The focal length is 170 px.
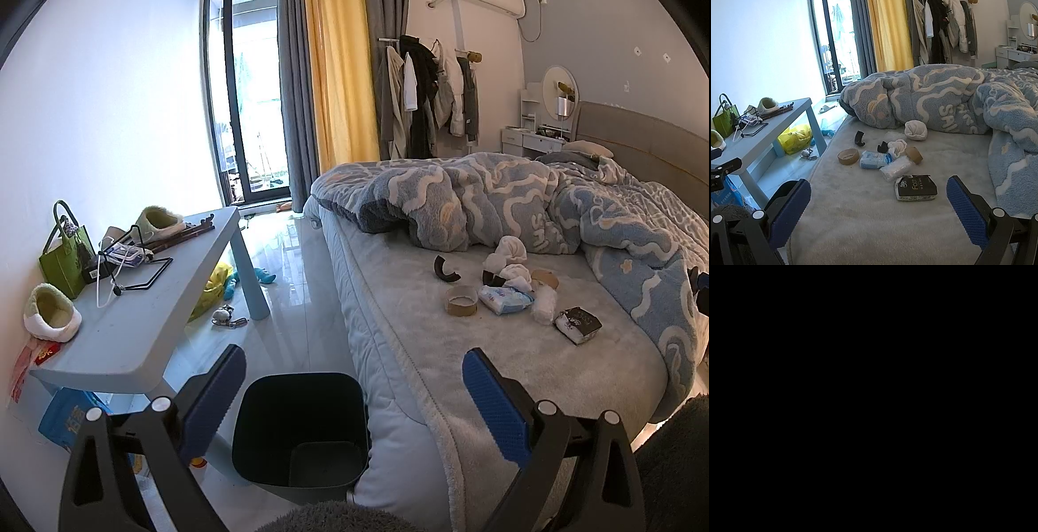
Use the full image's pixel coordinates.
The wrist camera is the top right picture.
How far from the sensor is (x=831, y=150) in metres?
0.48

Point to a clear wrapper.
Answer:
(896, 169)

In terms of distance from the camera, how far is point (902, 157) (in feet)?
1.16

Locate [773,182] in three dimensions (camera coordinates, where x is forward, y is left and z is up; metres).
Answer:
(1.027, 0.732, -0.368)

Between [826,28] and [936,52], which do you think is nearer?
[936,52]

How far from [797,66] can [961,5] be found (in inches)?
84.01

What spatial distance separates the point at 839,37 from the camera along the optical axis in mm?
2209

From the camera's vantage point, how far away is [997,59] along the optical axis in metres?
1.78

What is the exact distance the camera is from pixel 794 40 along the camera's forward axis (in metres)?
1.65

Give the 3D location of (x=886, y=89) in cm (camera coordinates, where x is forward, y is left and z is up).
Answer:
(55.5, -4.1, 14.6)

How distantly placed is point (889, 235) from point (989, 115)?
35.0cm

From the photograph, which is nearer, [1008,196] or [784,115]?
[1008,196]

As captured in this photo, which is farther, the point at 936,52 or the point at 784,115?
the point at 936,52

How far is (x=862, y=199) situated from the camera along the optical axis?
11.71 inches

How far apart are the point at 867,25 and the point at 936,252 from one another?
215.9 centimetres

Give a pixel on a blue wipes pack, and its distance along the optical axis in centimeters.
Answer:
(874, 159), 37.1 centimeters

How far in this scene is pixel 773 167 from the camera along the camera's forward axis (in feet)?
3.94

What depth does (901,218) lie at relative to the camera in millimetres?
252

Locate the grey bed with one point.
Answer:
(879,233)

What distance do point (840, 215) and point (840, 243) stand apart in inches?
2.27

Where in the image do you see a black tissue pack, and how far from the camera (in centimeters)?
(916, 188), 28.2 centimeters

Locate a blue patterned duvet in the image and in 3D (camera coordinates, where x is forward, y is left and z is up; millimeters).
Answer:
(988,109), at (352, -289, 56)
